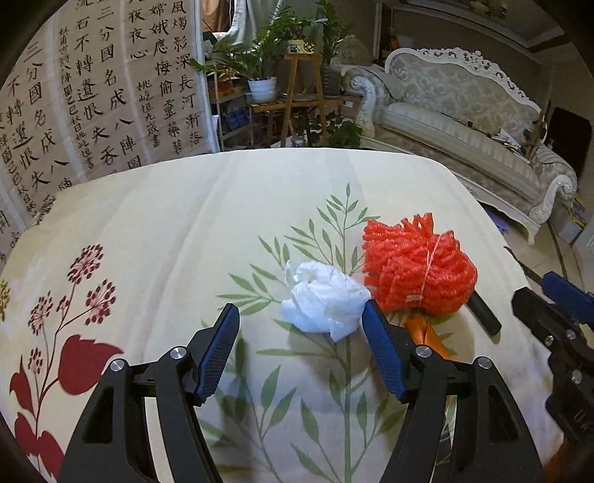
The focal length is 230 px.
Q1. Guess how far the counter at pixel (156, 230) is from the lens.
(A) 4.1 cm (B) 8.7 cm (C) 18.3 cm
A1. C

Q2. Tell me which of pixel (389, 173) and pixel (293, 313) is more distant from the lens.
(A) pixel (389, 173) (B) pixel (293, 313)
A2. A

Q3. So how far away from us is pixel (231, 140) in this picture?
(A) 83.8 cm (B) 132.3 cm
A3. B

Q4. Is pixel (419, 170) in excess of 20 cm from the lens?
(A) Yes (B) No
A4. A

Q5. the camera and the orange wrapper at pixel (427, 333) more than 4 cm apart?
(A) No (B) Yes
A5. B

